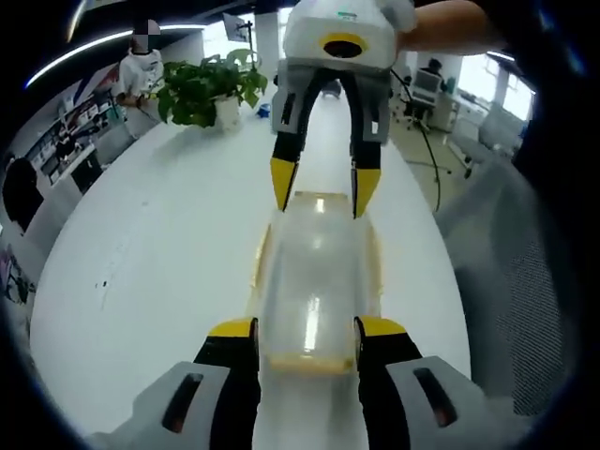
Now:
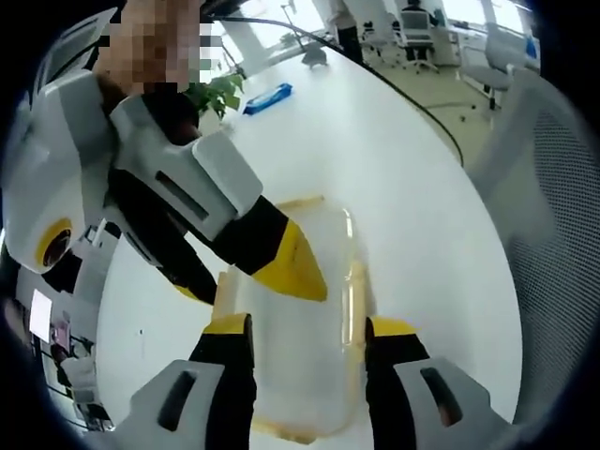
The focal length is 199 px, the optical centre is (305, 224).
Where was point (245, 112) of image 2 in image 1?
[257, 113]
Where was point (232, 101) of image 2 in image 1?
[251, 98]
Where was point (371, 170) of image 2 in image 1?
hidden
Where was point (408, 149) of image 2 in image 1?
[395, 190]
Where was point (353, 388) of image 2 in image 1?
[344, 349]
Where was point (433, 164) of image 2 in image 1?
[411, 205]
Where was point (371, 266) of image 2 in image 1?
[360, 260]
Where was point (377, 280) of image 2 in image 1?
[364, 270]
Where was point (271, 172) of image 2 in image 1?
hidden
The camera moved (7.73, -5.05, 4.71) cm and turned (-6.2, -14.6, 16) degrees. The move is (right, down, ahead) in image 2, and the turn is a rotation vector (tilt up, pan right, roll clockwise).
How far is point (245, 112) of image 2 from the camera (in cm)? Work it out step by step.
Same point in image 1: (257, 113)
Lens distortion: too large to triangulate
Depth ≈ 57.8 cm
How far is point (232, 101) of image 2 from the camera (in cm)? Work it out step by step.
Same point in image 1: (251, 98)
Lens distortion: too large to triangulate
Depth ≈ 54.5 cm
